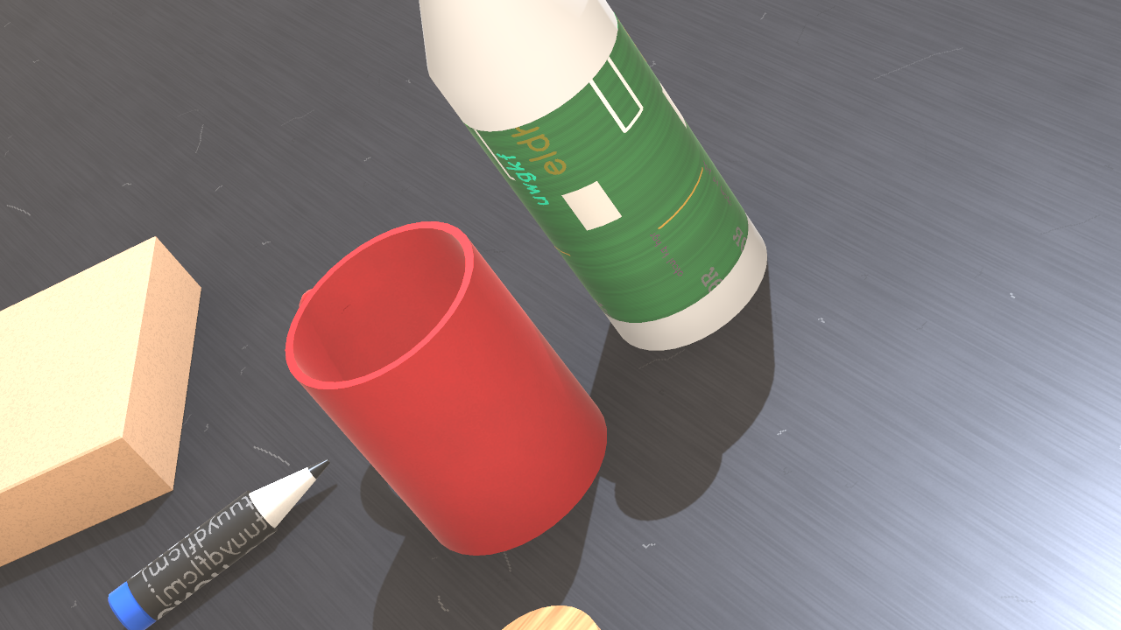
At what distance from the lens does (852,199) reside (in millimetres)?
811

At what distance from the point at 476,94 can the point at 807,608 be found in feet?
0.626

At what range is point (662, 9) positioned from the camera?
957mm

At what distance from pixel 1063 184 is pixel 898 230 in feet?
0.192

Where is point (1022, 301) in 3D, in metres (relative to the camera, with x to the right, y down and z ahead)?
(0.145, -0.004, 0.733)

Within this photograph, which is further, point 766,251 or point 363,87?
point 363,87

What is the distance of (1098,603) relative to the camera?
0.638 m

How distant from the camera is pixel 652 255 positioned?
0.776m

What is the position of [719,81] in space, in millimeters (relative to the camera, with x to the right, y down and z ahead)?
(61, -90, 901)

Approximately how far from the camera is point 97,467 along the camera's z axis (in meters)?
0.892

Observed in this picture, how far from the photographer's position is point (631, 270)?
2.559ft

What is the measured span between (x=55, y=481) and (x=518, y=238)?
201 mm

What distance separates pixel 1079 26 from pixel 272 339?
341mm

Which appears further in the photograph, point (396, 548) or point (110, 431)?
point (110, 431)

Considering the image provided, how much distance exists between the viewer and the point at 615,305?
2.618 feet

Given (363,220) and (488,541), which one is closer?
(488,541)

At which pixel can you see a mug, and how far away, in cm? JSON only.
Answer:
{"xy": [454, 396], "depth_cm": 73.6}

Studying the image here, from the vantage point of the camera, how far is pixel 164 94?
1.137m
